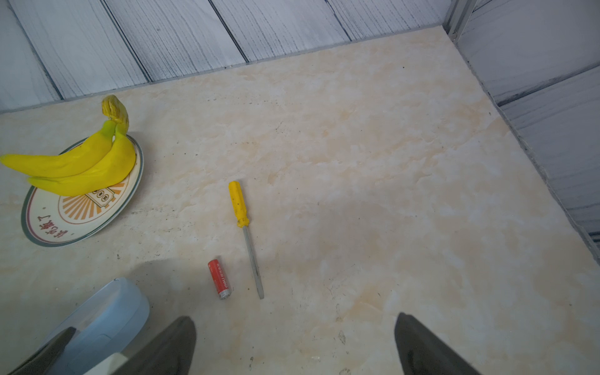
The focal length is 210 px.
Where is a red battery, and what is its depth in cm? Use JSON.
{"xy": [217, 274], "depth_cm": 26.2}
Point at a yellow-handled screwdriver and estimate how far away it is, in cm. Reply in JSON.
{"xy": [238, 203], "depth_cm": 29.5}
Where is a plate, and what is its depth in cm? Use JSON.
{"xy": [59, 220], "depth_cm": 32.8}
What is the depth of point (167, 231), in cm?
31.0
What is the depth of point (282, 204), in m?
0.30
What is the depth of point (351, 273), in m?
0.25
